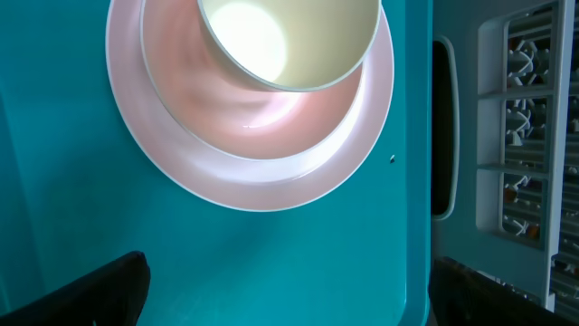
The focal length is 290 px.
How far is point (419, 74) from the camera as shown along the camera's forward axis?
247 mm

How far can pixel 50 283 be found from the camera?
0.576ft

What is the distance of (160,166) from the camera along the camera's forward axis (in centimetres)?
16.9

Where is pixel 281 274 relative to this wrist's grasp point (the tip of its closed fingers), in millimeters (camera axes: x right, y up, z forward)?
(-6, -54, 136)

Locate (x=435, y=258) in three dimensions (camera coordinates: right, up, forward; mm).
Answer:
(136, -89, 274)

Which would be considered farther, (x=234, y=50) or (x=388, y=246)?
(x=388, y=246)

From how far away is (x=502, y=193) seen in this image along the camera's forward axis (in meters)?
0.22

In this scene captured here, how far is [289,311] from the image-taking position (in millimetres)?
237

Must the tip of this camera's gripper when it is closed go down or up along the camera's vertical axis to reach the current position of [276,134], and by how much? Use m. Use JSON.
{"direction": "up", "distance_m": 0.054}

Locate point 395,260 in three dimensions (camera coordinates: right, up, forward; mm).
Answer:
(99, -90, 274)

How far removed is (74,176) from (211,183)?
8.0 centimetres

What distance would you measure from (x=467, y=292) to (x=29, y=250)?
218mm

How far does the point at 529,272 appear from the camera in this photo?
0.666 feet

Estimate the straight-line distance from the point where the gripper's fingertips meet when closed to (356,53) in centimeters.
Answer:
9.4

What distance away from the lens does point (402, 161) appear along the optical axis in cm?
26.2

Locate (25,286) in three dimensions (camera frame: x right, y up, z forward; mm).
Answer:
(-152, -70, 167)

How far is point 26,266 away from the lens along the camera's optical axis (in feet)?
0.55

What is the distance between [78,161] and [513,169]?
0.29m

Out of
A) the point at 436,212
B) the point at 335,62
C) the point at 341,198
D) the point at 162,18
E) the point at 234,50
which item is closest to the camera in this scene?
the point at 335,62

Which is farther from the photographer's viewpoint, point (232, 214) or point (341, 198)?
point (341, 198)

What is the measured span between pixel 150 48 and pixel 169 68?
2.5 cm

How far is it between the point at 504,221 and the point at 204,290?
0.23 metres

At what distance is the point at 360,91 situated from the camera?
22.8 centimetres

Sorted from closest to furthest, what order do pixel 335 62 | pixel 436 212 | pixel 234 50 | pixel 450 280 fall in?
1. pixel 450 280
2. pixel 335 62
3. pixel 234 50
4. pixel 436 212

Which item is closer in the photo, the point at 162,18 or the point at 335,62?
the point at 335,62

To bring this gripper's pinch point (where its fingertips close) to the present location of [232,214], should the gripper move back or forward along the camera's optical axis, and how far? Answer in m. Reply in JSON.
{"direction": "forward", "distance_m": 0.116}
